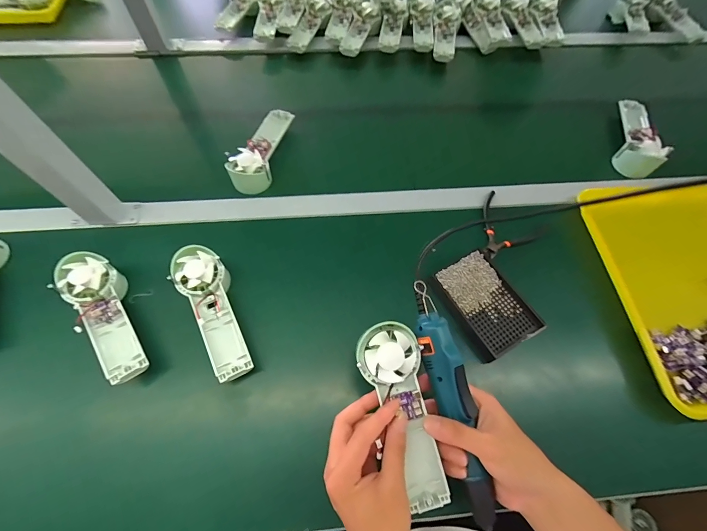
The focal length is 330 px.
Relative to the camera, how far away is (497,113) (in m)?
0.814

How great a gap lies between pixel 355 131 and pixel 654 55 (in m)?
0.636

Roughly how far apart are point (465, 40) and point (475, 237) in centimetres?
50.6

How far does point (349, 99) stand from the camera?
805 mm

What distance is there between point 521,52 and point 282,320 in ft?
2.545

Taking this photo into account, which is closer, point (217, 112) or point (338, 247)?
point (338, 247)

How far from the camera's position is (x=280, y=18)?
703mm

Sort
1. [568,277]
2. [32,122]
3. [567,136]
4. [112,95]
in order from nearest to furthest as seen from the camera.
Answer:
[32,122] → [568,277] → [567,136] → [112,95]

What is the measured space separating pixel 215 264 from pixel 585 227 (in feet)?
1.855

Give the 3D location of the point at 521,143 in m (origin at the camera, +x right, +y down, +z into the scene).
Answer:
(0.404, -0.292, 0.783)

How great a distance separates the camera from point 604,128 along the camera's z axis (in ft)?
2.022

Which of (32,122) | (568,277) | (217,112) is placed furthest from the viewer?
(217,112)

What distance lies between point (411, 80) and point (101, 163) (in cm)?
183.8

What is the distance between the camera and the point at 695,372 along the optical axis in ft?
1.329

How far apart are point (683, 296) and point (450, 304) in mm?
510

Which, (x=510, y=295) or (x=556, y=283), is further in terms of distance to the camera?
(x=556, y=283)

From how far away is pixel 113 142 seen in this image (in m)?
1.731

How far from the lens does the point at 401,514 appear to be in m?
0.288

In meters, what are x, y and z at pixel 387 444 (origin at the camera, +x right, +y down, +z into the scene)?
(0.032, 0.168, 0.305)

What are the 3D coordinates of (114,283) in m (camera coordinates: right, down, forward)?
(-0.310, 0.024, 0.423)

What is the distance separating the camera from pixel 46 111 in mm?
1442

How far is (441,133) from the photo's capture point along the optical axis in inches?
35.01

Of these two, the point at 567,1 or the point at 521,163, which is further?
the point at 567,1
